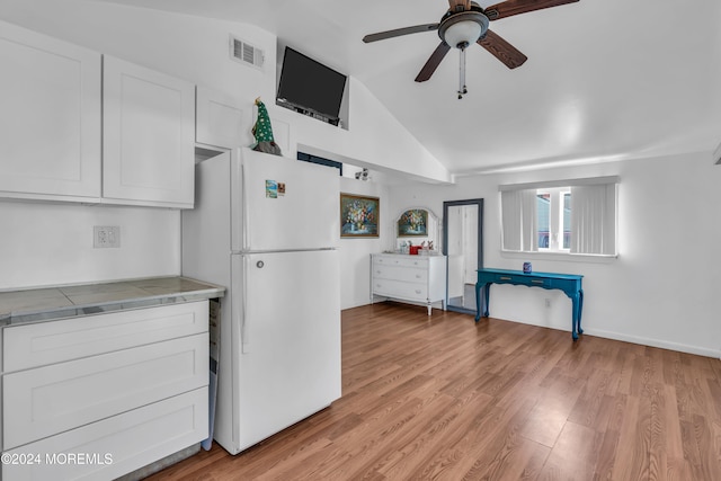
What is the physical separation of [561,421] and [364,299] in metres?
3.76

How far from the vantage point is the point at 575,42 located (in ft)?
8.42

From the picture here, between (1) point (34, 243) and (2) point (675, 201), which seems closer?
(1) point (34, 243)

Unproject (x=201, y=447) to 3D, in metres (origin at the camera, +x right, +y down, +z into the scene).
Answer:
(-0.90, 1.17, 1.90)

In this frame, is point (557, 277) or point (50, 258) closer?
point (50, 258)

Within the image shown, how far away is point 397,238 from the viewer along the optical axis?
6.09m

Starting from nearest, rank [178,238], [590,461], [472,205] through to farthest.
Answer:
[590,461] → [178,238] → [472,205]

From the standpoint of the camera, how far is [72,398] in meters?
1.41

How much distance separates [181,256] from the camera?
2.27m

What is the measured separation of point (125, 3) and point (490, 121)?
3269 millimetres

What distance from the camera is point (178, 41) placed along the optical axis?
2188 mm

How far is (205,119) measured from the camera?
7.08 ft

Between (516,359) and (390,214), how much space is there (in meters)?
3.48

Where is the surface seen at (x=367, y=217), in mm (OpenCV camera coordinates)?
(127, -390, 5801)

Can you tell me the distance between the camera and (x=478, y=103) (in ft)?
11.2

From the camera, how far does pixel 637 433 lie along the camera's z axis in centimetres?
208

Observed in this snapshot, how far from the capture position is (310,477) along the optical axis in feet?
5.50

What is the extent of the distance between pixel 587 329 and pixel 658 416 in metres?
1.97

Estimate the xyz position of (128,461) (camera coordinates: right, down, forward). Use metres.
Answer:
(-1.08, 1.03, 1.56)

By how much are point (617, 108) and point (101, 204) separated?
4125 mm

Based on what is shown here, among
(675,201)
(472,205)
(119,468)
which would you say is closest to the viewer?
(119,468)

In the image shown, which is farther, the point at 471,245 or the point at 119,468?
the point at 471,245

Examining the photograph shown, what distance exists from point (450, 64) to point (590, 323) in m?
3.44
